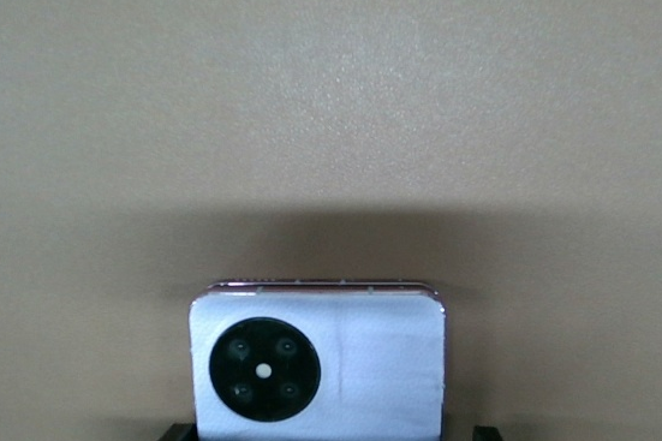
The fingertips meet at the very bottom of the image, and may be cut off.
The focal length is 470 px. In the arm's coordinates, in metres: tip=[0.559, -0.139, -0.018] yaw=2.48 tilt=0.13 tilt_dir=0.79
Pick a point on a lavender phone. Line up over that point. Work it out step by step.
Lavender phone: pixel (316, 412)
Where the gripper would land: (336, 436)
Gap right in the image ~ -0.003 m
Gap up in the image ~ 0.024 m
Image right, in the arm's axes = (cos(yaw), sin(yaw)) = (cos(2.48), sin(2.48)) = (-0.789, 0.614)
Image up, in the arm's axes = (-sin(yaw), cos(yaw)) = (-0.614, -0.789)
Move = gap right * image right + gap up * image up = -0.003 * (-0.789, 0.614) + 0.024 * (-0.614, -0.789) = (-0.012, -0.021) m
Target = tip + move = (0.559, -0.139) + (-0.012, -0.021) = (0.547, -0.160) m
Distance to move = sqrt((-0.012)**2 + (-0.021)**2) = 0.024 m
Lined up before moving (within 0.02 m)? 0.024 >= 0.02, so no
